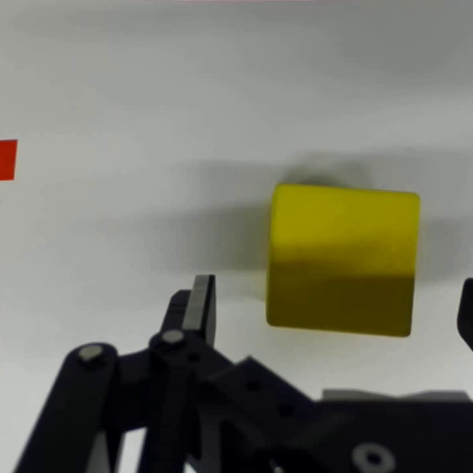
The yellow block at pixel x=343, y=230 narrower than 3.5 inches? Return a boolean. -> True
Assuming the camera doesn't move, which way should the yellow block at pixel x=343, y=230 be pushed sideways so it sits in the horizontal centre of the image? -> Left
